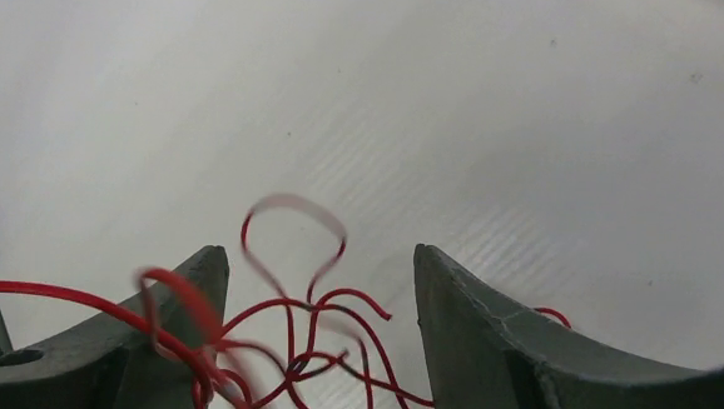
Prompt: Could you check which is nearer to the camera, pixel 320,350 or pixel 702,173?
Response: Pixel 702,173.

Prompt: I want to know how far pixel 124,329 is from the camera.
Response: 9 cm.

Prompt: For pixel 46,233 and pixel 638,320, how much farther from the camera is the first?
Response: 12 cm.

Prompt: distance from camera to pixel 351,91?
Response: 22 cm.

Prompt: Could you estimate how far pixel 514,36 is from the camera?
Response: 19 cm.

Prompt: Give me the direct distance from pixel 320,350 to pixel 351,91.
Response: 10 cm.

